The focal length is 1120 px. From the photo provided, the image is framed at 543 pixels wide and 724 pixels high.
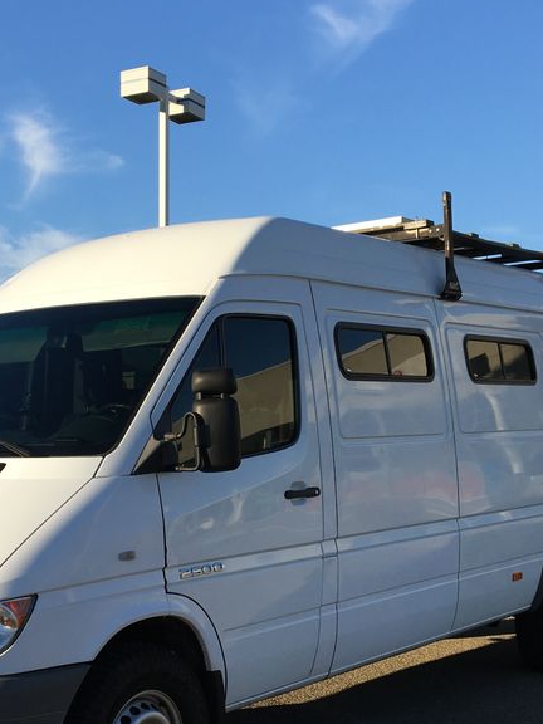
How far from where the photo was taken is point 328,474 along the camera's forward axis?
5.51 metres

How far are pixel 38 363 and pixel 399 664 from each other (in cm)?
437

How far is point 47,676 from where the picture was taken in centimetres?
395

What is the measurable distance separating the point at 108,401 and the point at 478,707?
11.8ft

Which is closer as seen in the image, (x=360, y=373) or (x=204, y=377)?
(x=204, y=377)

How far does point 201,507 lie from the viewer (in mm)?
4695

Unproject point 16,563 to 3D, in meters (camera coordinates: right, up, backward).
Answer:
(-0.92, -0.72, -3.94)

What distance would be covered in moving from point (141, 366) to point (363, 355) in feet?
5.26

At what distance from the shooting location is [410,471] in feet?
20.4

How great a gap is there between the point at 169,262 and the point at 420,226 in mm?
2504

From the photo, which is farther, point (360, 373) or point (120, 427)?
point (360, 373)

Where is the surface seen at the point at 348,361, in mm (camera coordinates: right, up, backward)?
(396, 1, -5857)

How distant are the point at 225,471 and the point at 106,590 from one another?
0.82m

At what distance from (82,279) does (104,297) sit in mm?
291

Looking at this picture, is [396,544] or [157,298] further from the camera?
[396,544]

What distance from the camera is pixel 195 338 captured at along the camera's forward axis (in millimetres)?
4890

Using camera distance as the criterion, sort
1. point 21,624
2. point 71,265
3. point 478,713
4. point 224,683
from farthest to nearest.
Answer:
point 478,713 > point 71,265 > point 224,683 > point 21,624

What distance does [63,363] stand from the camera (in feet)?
16.5

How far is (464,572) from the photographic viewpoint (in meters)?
6.68

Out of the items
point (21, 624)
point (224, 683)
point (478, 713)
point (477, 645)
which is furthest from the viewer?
point (477, 645)

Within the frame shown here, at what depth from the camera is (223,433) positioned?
4.48m

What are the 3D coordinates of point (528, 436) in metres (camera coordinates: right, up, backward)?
(1.72, -0.51, -7.66)

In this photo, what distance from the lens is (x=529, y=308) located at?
8.02 meters
